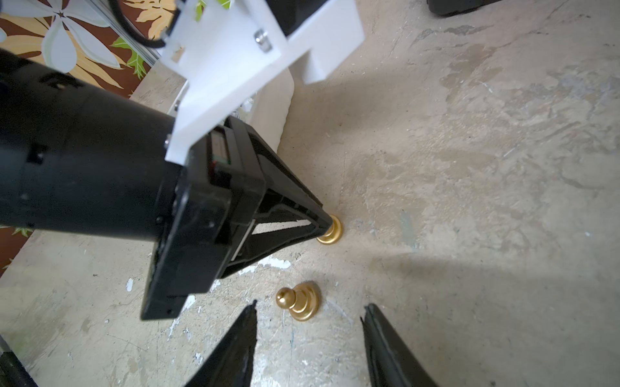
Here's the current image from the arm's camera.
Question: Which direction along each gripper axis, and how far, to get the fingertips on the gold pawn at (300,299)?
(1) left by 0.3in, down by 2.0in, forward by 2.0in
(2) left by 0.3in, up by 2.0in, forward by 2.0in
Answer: (1)

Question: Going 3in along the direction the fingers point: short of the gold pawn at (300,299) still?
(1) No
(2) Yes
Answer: (1)

